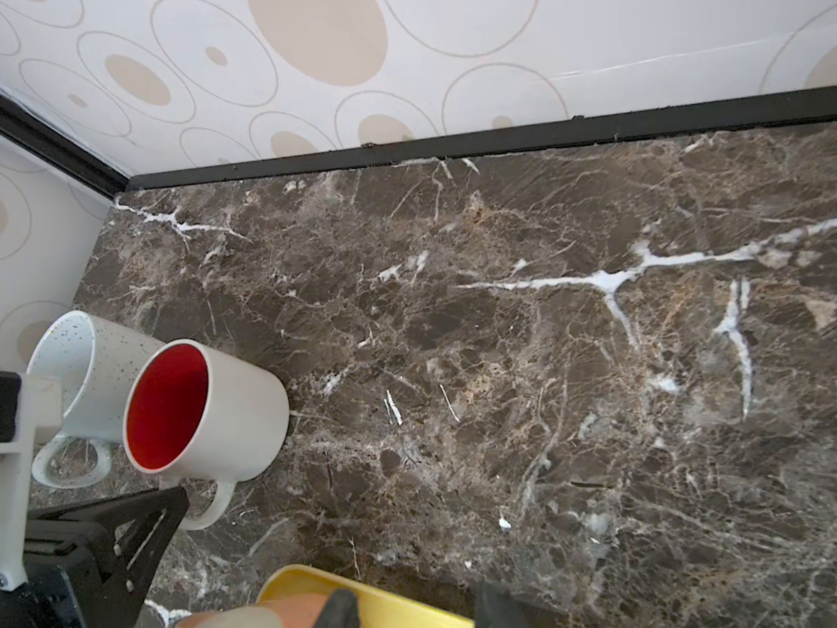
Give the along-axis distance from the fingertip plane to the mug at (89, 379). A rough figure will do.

24 centimeters forward.

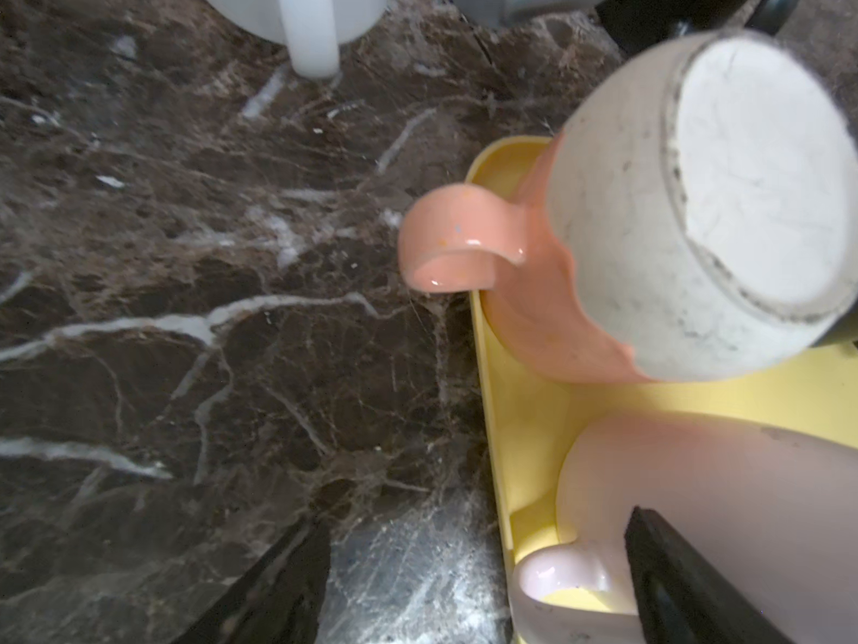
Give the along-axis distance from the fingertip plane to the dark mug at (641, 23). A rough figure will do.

18 centimeters forward.

